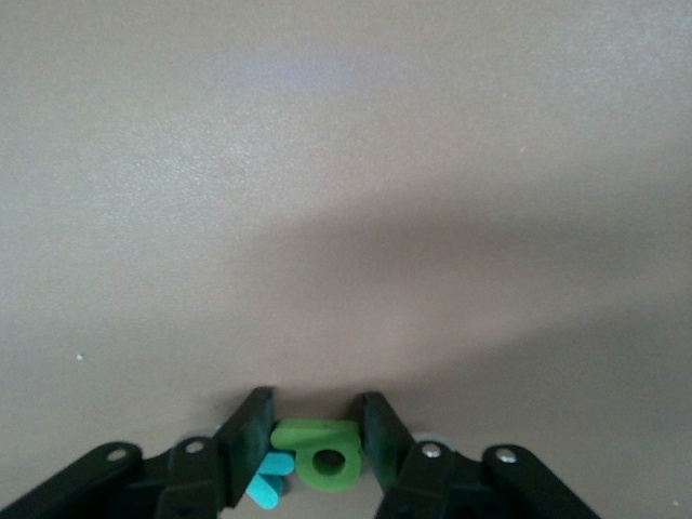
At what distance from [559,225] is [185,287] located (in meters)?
0.13

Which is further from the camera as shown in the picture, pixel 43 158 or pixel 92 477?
pixel 43 158

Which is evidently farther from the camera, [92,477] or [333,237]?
[333,237]

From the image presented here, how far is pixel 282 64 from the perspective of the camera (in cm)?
13.8

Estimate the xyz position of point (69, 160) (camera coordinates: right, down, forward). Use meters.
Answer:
(-0.098, -0.035, 0.145)

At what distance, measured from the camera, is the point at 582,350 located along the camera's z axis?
14.6cm

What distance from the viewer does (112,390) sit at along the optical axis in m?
0.16

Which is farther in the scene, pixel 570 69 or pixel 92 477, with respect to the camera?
pixel 570 69

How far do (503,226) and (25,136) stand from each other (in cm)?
16.8

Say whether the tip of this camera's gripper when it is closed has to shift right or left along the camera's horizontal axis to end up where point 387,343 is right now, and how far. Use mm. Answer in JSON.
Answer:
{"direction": "right", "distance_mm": 25}

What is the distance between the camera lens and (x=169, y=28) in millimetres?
138

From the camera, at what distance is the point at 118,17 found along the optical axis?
0.14 meters

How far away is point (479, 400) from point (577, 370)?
0.04 meters

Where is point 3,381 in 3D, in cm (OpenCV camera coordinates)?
(-13.1, 4.6, 15.7)

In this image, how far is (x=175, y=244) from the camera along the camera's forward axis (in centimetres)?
14.7

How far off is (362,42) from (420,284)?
83mm

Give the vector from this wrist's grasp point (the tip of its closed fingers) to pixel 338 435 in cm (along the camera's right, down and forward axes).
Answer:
(0.7, 0.1, -1.7)

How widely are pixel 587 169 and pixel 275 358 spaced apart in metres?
0.13

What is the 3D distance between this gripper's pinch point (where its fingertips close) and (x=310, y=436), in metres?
0.02

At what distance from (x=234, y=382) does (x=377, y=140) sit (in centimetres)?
10.0

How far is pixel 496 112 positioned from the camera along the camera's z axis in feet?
0.45

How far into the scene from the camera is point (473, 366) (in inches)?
5.86

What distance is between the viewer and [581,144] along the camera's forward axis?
0.14 metres

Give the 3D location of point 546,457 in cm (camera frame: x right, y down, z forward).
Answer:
(7.3, 7.2, 15.3)

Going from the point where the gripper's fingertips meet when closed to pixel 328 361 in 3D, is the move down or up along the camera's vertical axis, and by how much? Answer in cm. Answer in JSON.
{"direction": "up", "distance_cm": 2.4}
